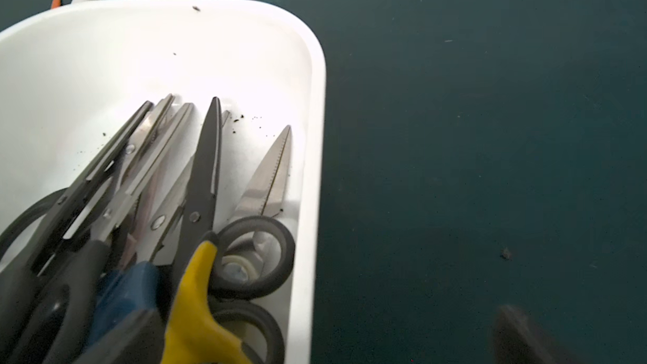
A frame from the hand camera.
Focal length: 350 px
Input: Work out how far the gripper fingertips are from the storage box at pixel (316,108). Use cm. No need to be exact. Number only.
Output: 7
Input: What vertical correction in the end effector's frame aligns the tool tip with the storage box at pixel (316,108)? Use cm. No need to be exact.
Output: up by 3
